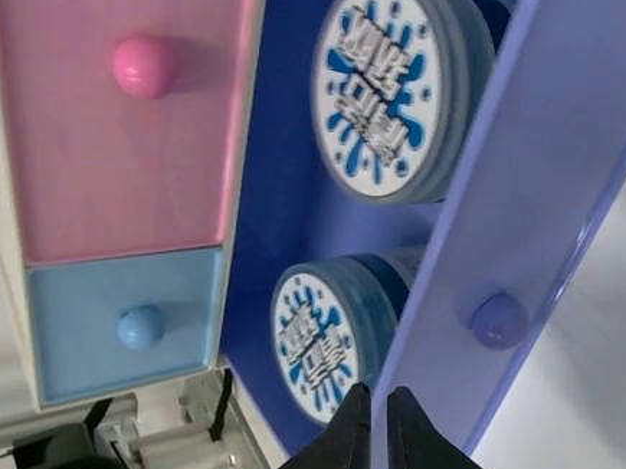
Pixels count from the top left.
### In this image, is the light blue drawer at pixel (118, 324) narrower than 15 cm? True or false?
true

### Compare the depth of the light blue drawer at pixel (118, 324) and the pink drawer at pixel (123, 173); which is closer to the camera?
the pink drawer

